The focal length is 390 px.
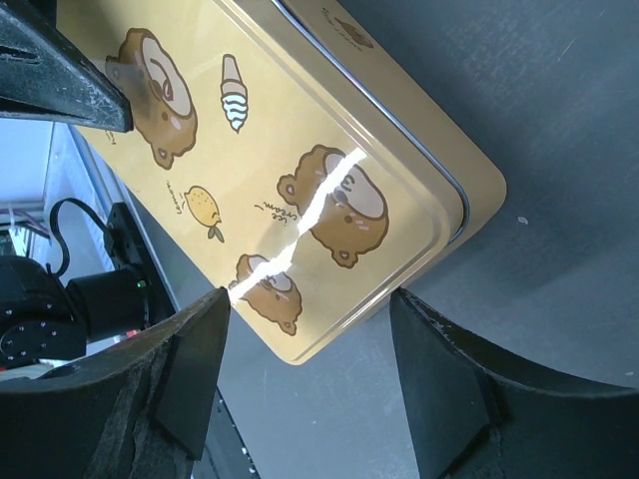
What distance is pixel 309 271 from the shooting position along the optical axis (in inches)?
5.59

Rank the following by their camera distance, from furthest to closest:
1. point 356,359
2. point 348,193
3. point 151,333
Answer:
point 356,359 → point 348,193 → point 151,333

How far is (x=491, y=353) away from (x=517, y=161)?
0.089m

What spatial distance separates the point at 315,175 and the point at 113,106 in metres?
0.088

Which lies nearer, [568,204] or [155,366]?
[155,366]

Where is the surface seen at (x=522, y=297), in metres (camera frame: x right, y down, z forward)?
(0.080, 0.022, 0.154)

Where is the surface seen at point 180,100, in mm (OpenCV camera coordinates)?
(-54, -55, 150)

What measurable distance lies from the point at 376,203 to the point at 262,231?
0.163 ft

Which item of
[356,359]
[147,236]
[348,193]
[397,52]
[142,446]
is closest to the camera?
[142,446]

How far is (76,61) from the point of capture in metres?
0.142

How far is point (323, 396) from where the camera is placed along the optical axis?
24.6 cm

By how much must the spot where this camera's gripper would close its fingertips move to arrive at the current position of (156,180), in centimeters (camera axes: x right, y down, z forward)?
(-7.0, -4.8, 2.6)

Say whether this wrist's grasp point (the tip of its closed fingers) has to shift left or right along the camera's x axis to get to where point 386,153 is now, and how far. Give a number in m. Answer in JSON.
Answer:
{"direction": "right", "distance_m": 0.023}

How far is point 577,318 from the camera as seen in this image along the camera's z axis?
0.465 ft

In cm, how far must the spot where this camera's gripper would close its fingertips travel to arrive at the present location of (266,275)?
2.0

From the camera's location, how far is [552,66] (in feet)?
0.441

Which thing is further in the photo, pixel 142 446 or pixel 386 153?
pixel 386 153

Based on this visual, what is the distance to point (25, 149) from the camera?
1.772 feet

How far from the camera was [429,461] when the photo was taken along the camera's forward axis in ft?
0.330

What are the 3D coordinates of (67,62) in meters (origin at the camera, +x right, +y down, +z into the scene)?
(-0.091, -0.065, 0.140)

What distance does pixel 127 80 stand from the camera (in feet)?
0.555

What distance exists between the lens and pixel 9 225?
624 mm

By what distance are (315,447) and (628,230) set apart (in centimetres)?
22.0

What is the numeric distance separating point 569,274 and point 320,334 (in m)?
0.094

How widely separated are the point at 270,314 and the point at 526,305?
10.3 centimetres

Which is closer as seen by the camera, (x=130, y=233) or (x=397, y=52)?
(x=397, y=52)

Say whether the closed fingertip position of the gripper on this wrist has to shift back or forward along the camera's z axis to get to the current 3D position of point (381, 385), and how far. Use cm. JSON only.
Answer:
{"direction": "forward", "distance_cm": 6.3}
